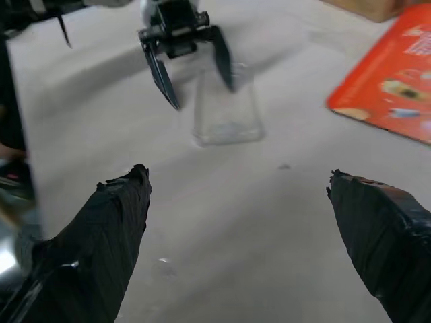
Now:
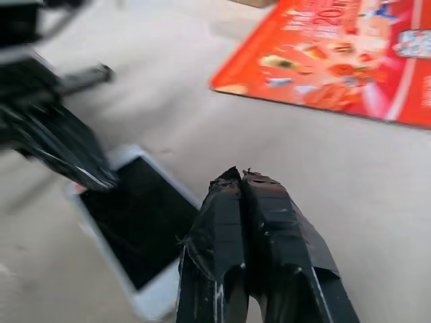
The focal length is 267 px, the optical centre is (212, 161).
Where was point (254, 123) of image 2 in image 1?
[377, 156]
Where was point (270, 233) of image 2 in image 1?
on the gripper
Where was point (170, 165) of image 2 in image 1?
[290, 182]
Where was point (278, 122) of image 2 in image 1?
[404, 159]
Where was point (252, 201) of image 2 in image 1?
on the gripper
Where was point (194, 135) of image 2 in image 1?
[313, 156]
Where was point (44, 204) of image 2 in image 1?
[171, 194]
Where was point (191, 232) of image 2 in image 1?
on the gripper
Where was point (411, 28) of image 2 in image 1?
out of view
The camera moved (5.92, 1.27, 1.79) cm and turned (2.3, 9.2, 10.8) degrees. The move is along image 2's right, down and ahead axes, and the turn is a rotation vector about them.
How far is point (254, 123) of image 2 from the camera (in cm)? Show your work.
Match in image 1: (377, 156)
Lens distortion: small
Without the rotation = (377, 156) rotated by (-2.3, -9.2, -10.8) degrees = (320, 142)
Shift in x = 320 − 254 = 66 px
Pixels from centre = 320 − 212 = 108 px
Depth = (focal length × move right − pixels from centre × move ahead) / shift = (267 × 5.92 − 108 × 1.79) / 66 = (1580.64 − 193.32) / 66 = 1387.32 / 66 = 21.0 cm
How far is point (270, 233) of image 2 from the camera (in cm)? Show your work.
Match in image 1: it moves with the camera, so can't triangulate
Depth ≈ 6.1 cm
